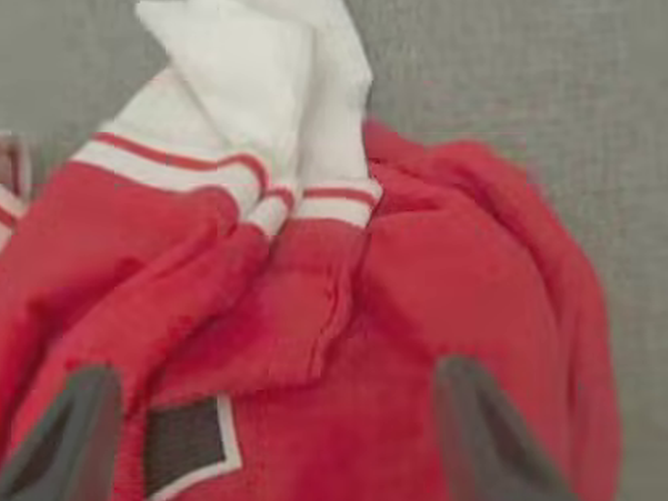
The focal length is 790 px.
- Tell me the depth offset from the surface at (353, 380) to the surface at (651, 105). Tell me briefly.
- The surface at (651, 105) sits deeper in the scene than the surface at (353, 380), by 5.4 cm.
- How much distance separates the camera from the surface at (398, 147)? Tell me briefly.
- The distance from the camera to the surface at (398, 147) is 23.7 cm.
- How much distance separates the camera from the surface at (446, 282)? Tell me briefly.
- Looking through the camera, the surface at (446, 282) is about 19.3 cm away.
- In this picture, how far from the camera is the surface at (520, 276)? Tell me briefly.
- The surface at (520, 276) has a depth from the camera of 19.3 cm.
